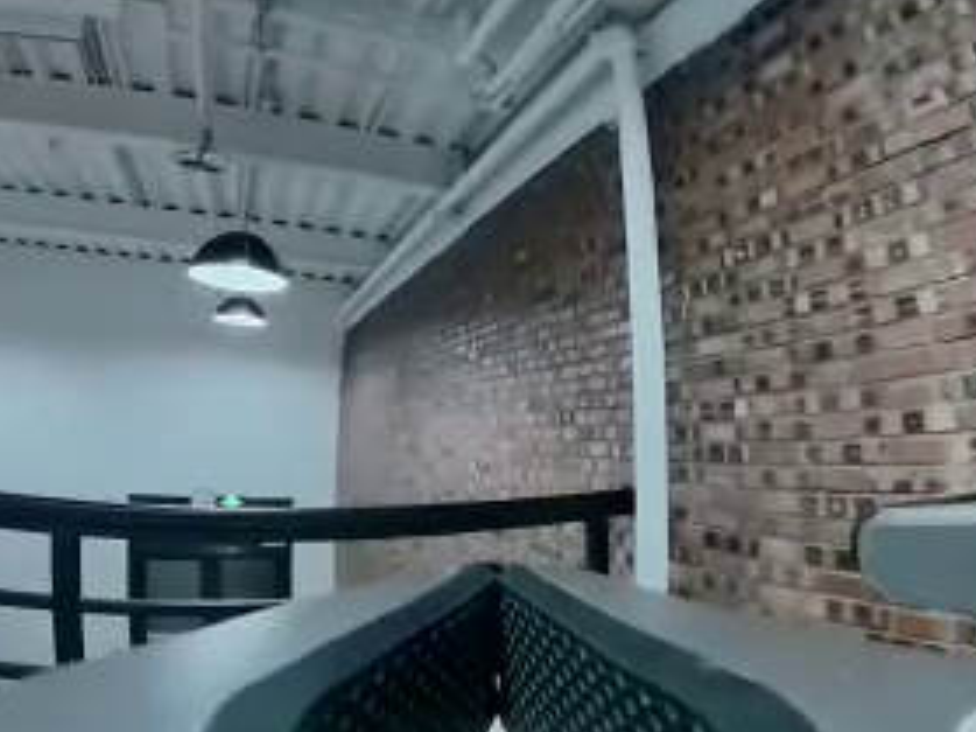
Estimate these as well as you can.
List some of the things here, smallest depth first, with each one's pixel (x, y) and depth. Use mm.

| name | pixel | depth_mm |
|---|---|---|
| white pipe | [648, 383] | 1447 |
| black pendant lamp | [229, 264] | 2354 |

